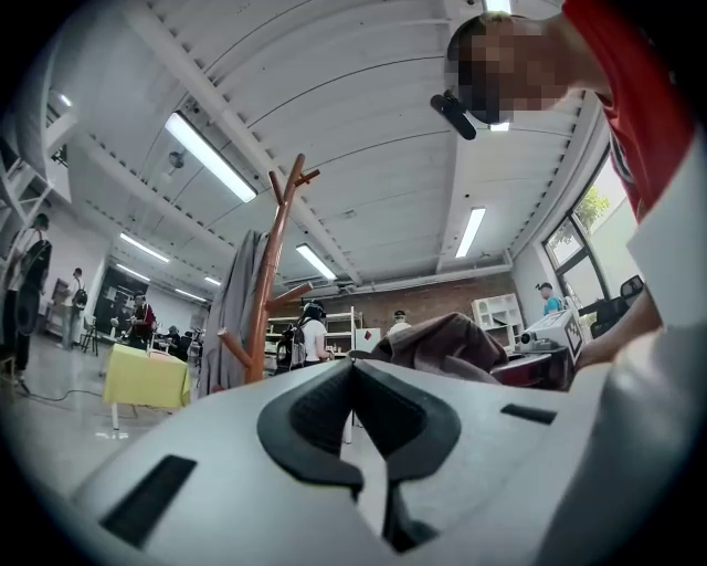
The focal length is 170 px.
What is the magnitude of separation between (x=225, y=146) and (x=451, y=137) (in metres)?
2.367

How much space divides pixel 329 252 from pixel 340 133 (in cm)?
187.7

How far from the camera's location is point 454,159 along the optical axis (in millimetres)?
1384

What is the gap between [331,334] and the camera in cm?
355.2

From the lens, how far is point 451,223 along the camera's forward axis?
2.203 meters

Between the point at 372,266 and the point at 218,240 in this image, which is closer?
the point at 218,240

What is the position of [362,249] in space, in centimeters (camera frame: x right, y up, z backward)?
(20.0, 61.1, -313.1)

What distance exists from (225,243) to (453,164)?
388.0 centimetres

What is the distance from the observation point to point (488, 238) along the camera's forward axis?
2.683 meters

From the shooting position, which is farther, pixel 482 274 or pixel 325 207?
pixel 482 274

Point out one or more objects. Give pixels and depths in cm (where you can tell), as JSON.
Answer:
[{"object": "rack", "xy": [272, 275], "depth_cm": 34.6}, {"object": "yellow-covered table", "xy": [143, 377]}, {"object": "cap", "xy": [441, 336], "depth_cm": 17.5}]

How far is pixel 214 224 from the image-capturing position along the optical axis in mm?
2288

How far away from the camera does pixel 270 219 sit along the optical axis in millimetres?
2328

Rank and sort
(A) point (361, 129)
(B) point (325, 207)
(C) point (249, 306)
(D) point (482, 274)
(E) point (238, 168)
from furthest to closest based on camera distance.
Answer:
(D) point (482, 274) > (B) point (325, 207) > (E) point (238, 168) > (A) point (361, 129) > (C) point (249, 306)

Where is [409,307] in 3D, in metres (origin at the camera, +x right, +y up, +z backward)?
(1.324, -0.621, -3.736)

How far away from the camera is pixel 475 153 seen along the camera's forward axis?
4.430 ft

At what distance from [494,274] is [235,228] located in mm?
5509

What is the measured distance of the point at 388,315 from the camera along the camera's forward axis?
12.589ft
